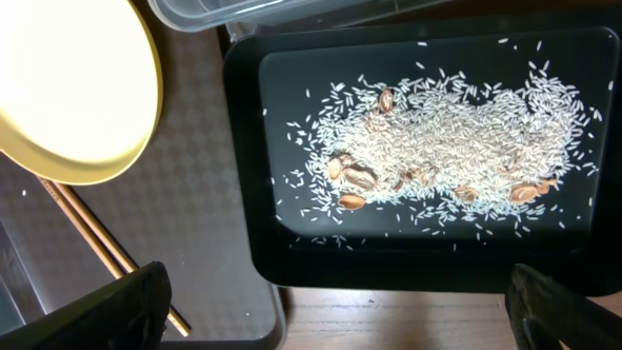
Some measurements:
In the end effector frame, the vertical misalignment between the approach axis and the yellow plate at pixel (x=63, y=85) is 16 millimeters up.
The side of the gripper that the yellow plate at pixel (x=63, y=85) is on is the left.
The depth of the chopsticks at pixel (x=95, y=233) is 329 millimeters.
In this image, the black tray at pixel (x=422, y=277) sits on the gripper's right.
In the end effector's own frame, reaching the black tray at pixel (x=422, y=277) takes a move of 70 millimeters right, 122 millimeters down and 140 millimeters forward.
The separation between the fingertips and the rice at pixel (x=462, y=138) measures 188 millimeters.
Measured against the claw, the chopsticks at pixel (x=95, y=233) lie left.
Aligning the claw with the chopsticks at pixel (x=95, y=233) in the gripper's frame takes 233 millimeters left and 123 millimeters down.
